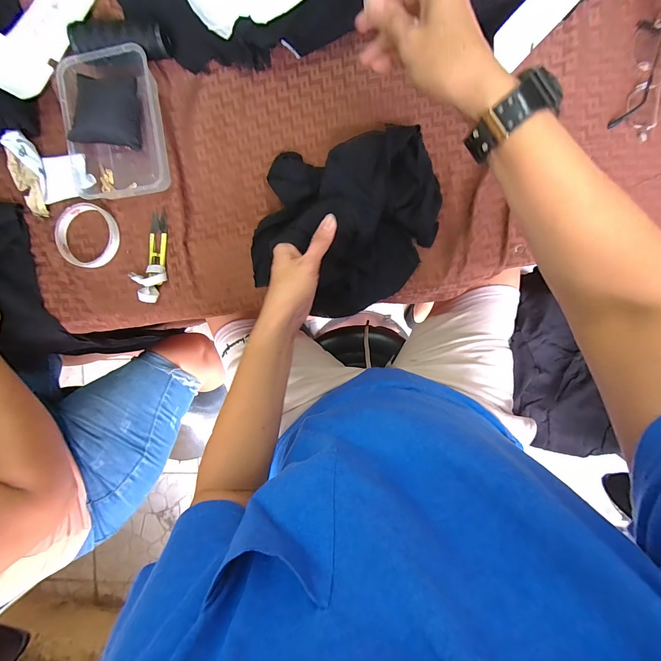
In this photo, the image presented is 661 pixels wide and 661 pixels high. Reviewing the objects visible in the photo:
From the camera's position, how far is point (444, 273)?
0.421 metres

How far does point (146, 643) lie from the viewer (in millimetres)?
196

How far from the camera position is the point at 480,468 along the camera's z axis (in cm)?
23.4

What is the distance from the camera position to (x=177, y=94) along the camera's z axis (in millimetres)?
429

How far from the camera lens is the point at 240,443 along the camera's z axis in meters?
0.346

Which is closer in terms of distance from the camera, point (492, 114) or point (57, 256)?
point (492, 114)

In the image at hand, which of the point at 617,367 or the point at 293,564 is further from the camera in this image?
the point at 617,367

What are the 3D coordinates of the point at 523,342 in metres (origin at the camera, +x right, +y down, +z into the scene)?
(0.323, 0.020, 0.520)

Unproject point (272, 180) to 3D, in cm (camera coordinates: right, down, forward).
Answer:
(-7.6, -19.7, 40.8)

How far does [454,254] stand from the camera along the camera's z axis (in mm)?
412

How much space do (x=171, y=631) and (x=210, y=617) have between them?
0.024 meters

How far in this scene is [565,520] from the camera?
7.22 inches

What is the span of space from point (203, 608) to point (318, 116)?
1.723ft

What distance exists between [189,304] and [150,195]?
6.17 inches

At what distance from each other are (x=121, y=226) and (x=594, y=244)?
528mm

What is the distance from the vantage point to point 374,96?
416 millimetres

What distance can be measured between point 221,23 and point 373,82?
0.630ft

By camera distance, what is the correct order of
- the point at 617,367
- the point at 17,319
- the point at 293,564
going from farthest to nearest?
the point at 17,319, the point at 617,367, the point at 293,564

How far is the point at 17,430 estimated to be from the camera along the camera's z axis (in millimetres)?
389

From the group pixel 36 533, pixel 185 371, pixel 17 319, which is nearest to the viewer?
pixel 36 533

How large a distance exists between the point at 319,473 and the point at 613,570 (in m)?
0.190

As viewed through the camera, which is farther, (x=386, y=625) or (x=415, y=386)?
(x=415, y=386)

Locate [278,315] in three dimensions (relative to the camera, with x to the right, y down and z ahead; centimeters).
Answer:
(-5.6, -1.6, 33.0)
